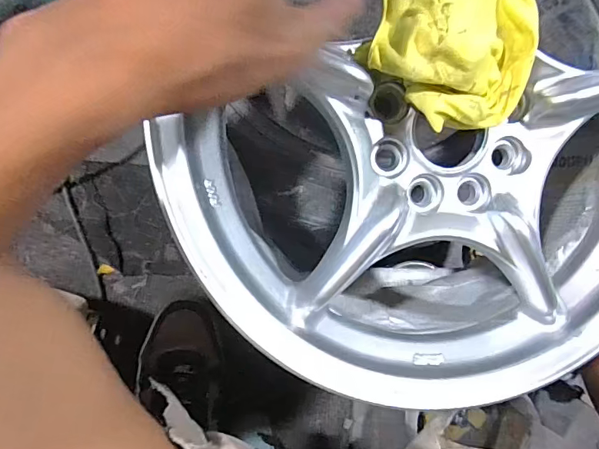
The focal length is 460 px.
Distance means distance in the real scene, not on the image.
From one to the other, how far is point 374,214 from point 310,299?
0.077m

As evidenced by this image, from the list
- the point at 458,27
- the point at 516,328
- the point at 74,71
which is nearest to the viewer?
the point at 74,71

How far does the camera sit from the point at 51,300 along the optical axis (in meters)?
0.276

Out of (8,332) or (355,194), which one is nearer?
(8,332)

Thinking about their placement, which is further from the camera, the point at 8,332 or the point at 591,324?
the point at 591,324

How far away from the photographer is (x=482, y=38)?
29.3cm

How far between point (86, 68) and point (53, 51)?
0.011 metres

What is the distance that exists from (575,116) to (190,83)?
28.8 centimetres

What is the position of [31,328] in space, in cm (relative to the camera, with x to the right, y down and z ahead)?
(-14.5, 5.8, 25.9)

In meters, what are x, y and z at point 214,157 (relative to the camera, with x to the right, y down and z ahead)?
(-0.058, -0.046, 0.329)

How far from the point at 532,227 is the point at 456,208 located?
59 millimetres

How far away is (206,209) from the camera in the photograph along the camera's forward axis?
0.316 m

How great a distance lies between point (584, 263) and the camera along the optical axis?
370mm

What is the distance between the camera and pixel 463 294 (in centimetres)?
44.9

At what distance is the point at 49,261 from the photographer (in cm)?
62.6

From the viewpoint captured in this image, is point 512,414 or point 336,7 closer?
point 336,7

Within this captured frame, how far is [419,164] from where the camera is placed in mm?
335

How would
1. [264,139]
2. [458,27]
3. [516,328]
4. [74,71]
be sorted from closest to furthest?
1. [74,71]
2. [458,27]
3. [516,328]
4. [264,139]

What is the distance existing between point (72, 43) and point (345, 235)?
205 mm

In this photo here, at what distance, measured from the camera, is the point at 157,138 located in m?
0.294

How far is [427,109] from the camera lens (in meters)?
0.303

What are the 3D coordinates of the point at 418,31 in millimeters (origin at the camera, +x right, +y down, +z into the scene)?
(73, -116, 280)

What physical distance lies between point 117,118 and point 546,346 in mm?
346
